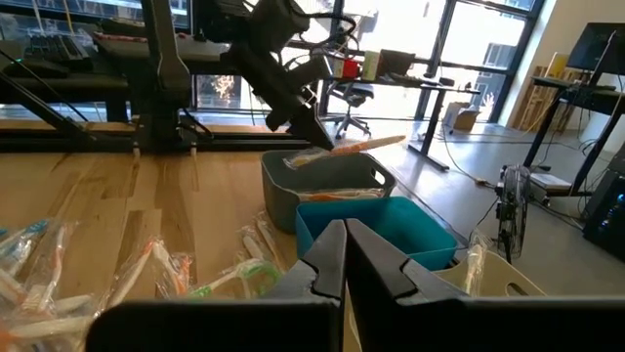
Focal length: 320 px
Q1. Given the point at (427, 248) and the point at (450, 174), return the one closer to the camera.
A1. point at (427, 248)

Q2. Given the point at (468, 187) and the point at (313, 209), return the one closer to the camera.
A2. point at (313, 209)

Q3. Given the point at (481, 130) and the point at (30, 222), return the one closer to the camera.
A3. point at (30, 222)

